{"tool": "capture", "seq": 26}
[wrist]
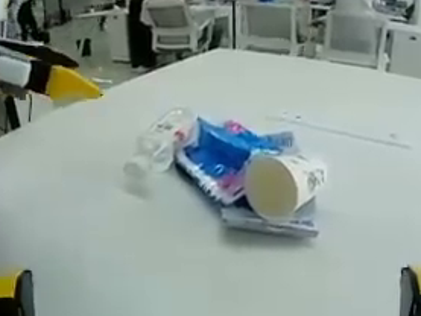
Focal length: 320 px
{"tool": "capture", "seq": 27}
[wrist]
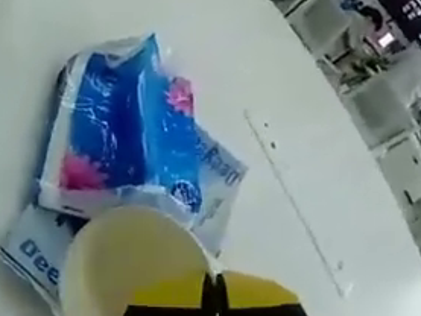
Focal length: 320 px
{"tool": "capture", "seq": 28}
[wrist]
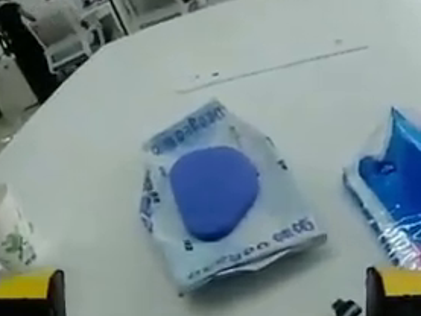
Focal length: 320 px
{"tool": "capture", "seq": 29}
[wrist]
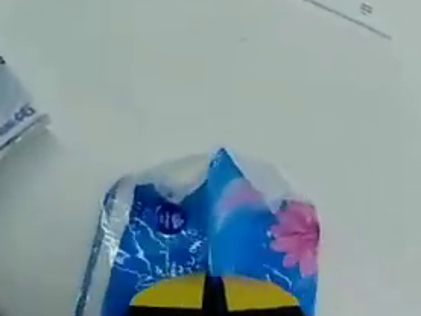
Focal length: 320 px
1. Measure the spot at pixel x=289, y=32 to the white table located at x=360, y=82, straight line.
Approximately 74 millimeters
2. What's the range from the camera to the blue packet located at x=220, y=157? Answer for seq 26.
Approximately 420 millimeters
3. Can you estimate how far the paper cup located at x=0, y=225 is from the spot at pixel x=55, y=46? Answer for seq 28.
Approximately 2857 millimeters
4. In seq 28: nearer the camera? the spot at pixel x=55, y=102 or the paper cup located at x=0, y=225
The paper cup located at x=0, y=225
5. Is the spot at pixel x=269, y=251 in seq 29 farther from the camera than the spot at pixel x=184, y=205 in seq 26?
No
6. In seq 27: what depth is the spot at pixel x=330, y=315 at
Approximately 339 millimeters
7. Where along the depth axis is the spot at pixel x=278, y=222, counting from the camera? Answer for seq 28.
Approximately 225 millimeters
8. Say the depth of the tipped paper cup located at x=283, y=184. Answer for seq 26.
Approximately 319 millimeters
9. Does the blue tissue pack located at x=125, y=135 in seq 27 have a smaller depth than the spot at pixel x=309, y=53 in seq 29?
Yes
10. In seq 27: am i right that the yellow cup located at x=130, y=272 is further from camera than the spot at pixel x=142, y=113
No
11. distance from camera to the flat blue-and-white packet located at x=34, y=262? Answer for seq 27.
Approximately 148 millimeters
